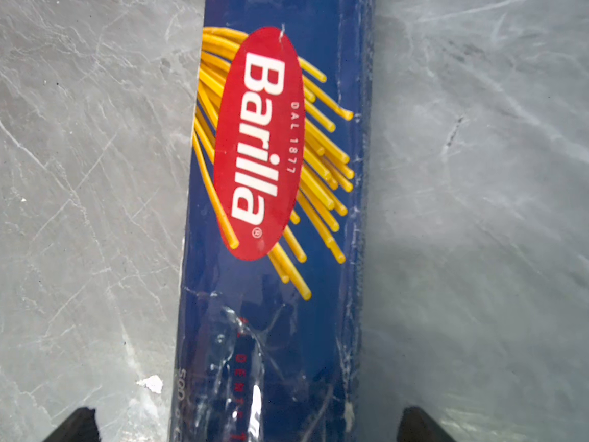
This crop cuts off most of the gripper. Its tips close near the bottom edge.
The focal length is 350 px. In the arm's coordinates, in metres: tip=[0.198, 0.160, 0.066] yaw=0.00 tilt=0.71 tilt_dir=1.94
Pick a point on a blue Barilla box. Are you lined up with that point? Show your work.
Blue Barilla box: at (279, 144)
Where the gripper would land, going straight down: (262, 410)
Error right in the picture ≈ 0.007 m
Error up in the picture ≈ 0.082 m
Picture right, in the arm's axes = (cos(yaw), sin(yaw)) = (cos(0.00), sin(0.00)) = (1.000, 0.000)
Picture up, in the arm's axes = (-sin(yaw), cos(yaw)) = (0.000, 1.000)
Move = error right × picture right + error up × picture up = 0.007 × (1.000, 0.000) + 0.082 × (0.000, 1.000) = (0.007, 0.082) m
Goal = tip + move = (0.198, 0.160) + (0.007, 0.082) = (0.205, 0.242) m
Length of the move = √(0.007² + 0.082²) = 0.082 m
Lined up (within 0.02 m)? 0.082 ≥ 0.02, so no
